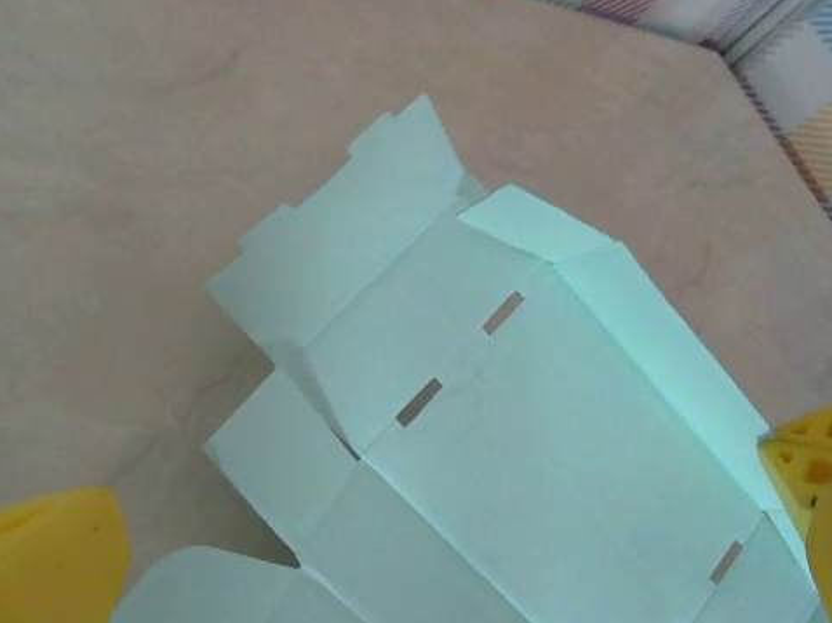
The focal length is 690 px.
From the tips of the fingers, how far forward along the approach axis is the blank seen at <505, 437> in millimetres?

130 millimeters.

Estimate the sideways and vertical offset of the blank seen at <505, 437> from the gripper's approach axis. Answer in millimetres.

Right by 16 millimeters, down by 95 millimeters.

